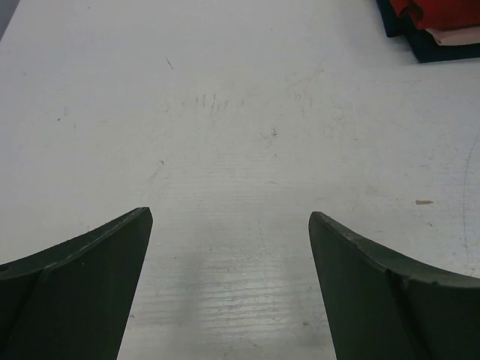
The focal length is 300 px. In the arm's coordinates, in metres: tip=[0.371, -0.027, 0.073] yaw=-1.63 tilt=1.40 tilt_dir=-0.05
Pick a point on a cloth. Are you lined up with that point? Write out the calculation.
Cloth: at (429, 14)
Where the gripper would land if it went straight down: (235, 253)
Gap right in the image ≈ 0.158 m
Gap up in the image ≈ 0.183 m
Image right, in the arm's axes = (cos(yaw), sin(yaw)) = (cos(-1.63), sin(-1.63)) = (-0.059, -0.998)
Image up, in the arm's axes = (-sin(yaw), cos(yaw)) = (0.998, -0.059)
Move = gap right · image right + gap up · image up = 0.158 · (-0.059, -0.998) + 0.183 · (0.998, -0.059) = (0.173, -0.168) m
Target = tip + move = (0.371, -0.027) + (0.173, -0.168) = (0.544, -0.195) m
Length of the move = √(0.173² + (-0.168)²) = 0.241 m
Lined up (within 0.02 m)? 0.241 ≥ 0.02, so no
